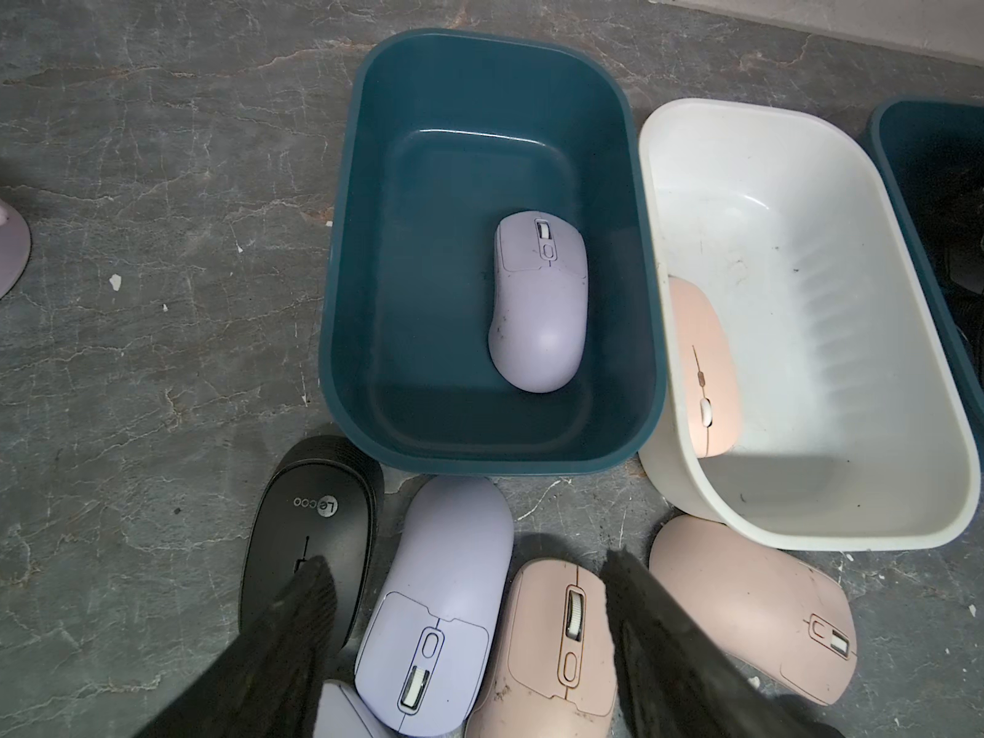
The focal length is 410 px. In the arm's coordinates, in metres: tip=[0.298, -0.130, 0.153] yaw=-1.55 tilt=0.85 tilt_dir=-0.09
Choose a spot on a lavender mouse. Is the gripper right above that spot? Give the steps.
Lavender mouse: pixel (437, 575)
Going straight down, the gripper lands at: (442, 555)
Error right in the image: about -0.002 m
Error up in the image: about -0.008 m
Image right, in the arm's axes = (cos(yaw), sin(yaw)) = (cos(-1.55), sin(-1.55)) = (0.021, -1.000)
Image up, in the arm's axes = (-sin(yaw), cos(yaw)) = (1.000, 0.021)
Move = error right * image right + error up * image up = -0.002 * (0.021, -1.000) + (-0.008) * (1.000, 0.021) = (-0.008, 0.002) m
New position = tip + move = (0.298, -0.130) + (-0.008, 0.002) = (0.290, -0.128) m
Length of the move = sqrt((-0.008)^2 + 0.002^2) = 0.008 m
Lined up (within 0.02 m)? 0.008 < 0.02, so yes
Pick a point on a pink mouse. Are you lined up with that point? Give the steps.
Pink mouse: pixel (559, 644)
Going straight down, the gripper lands at: (442, 555)
Error right in the image: about 0.054 m
Error up in the image: about -0.035 m
Image right, in the arm's axes = (cos(yaw), sin(yaw)) = (cos(-1.55), sin(-1.55)) = (0.021, -1.000)
Image up, in the arm's axes = (-sin(yaw), cos(yaw)) = (1.000, 0.021)
Move = error right * image right + error up * image up = 0.054 * (0.021, -1.000) + (-0.035) * (1.000, 0.021) = (-0.034, -0.055) m
New position = tip + move = (0.298, -0.130) + (-0.034, -0.055) = (0.264, -0.185) m
Length of the move = sqrt((-0.034)^2 + (-0.055)^2) = 0.065 m
Lined up (within 0.02 m)? 0.065 >= 0.02, so no
